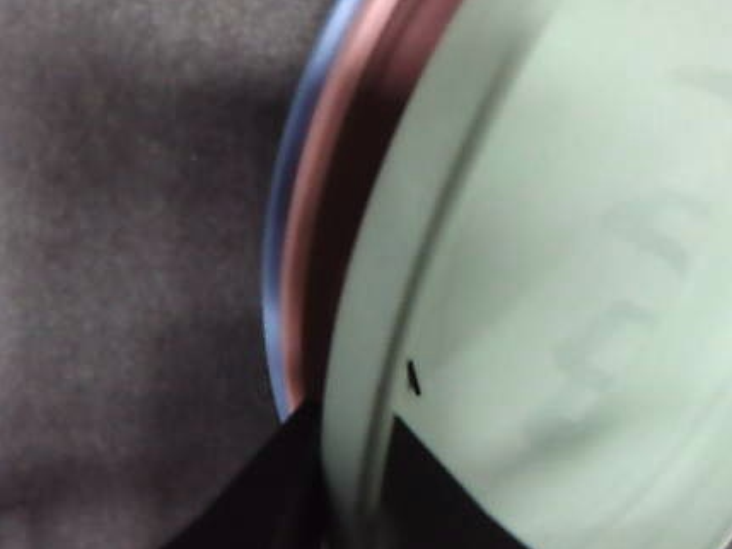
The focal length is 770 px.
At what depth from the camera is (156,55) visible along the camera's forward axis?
5.30 inches

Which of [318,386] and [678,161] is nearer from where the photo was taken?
[318,386]

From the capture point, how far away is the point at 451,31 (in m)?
0.09

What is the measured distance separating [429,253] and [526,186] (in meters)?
0.06

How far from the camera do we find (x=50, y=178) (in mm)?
133

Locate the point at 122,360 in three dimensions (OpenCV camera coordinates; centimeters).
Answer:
(-4.8, 1.7, 15.2)

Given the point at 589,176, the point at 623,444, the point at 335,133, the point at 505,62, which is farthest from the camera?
the point at 623,444

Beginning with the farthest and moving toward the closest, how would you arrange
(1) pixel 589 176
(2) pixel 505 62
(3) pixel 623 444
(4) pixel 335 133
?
1. (3) pixel 623 444
2. (1) pixel 589 176
3. (4) pixel 335 133
4. (2) pixel 505 62

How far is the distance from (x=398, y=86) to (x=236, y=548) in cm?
8.1

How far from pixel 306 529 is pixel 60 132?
0.08 m

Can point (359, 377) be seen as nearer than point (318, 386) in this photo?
Yes

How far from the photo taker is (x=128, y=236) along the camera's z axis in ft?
0.47

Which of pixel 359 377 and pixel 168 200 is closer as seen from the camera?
pixel 359 377

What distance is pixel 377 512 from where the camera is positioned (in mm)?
97

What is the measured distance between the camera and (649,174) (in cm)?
16.7

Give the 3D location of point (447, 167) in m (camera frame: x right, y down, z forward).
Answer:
(0.009, -0.012, 0.086)

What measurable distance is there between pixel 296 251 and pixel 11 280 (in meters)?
0.05

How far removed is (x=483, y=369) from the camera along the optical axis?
0.516 feet

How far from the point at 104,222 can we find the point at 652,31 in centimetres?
10.7

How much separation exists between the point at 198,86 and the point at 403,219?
67 mm

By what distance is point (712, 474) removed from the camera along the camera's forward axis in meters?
0.22

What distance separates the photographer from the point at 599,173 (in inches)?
6.16

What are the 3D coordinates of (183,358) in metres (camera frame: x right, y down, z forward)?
(-0.038, 0.017, 0.158)
